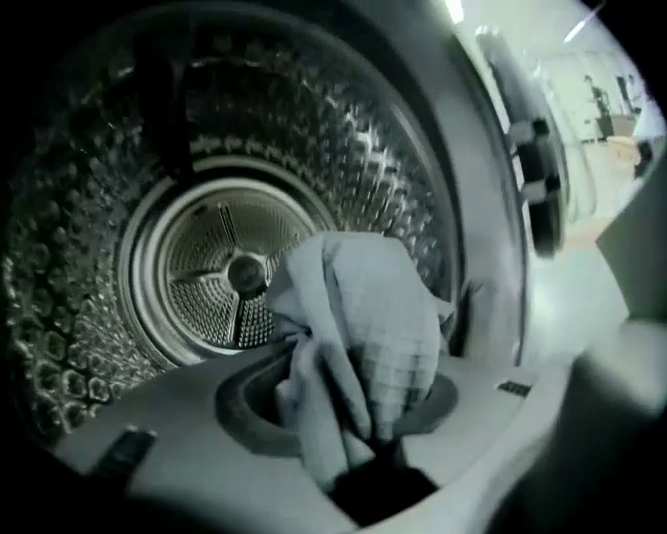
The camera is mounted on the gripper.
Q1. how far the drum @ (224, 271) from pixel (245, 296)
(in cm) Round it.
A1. 8 cm

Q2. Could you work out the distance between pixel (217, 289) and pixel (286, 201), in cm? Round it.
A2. 30 cm

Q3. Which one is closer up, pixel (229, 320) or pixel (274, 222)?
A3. pixel (229, 320)

